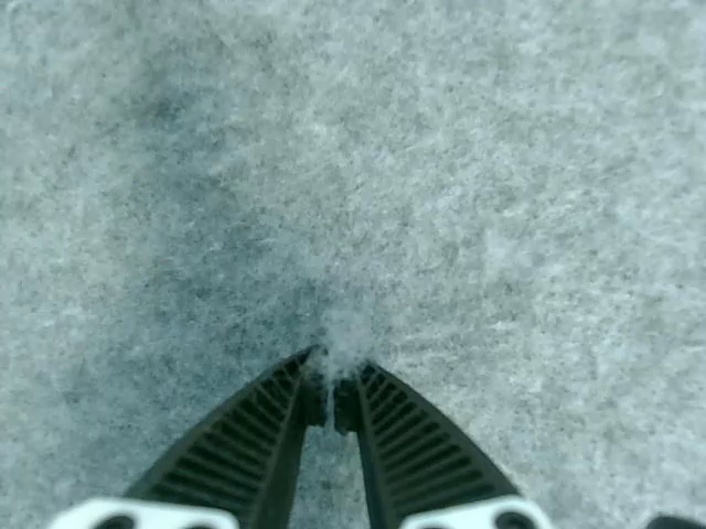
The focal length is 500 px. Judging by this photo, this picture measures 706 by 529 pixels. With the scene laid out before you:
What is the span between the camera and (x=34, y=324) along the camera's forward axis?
0.504ft

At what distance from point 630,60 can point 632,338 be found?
0.076 m

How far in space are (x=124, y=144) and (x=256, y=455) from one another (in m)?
0.113

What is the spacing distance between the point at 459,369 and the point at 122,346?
0.323 feet

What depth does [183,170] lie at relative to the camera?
0.153m

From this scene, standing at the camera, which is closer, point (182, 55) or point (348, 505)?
point (348, 505)

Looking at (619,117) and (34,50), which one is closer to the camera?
(619,117)

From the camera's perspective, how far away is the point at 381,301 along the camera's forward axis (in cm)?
13.9

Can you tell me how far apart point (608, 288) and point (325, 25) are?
0.364ft

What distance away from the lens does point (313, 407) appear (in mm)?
119

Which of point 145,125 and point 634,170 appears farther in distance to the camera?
point 145,125

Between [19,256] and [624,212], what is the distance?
18.0 cm

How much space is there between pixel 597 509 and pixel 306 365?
0.265ft

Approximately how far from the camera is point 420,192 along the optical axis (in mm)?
141

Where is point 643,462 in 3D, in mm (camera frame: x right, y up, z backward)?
(69, -49, -124)

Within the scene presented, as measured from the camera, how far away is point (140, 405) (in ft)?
0.477

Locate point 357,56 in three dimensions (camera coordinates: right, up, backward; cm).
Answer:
(-0.3, 6.2, -14.9)

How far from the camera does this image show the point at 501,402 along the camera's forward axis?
131mm

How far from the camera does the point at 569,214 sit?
0.441 ft

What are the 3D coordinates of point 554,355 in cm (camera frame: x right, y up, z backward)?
(4.9, -2.4, -13.1)

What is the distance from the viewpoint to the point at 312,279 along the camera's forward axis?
143 mm
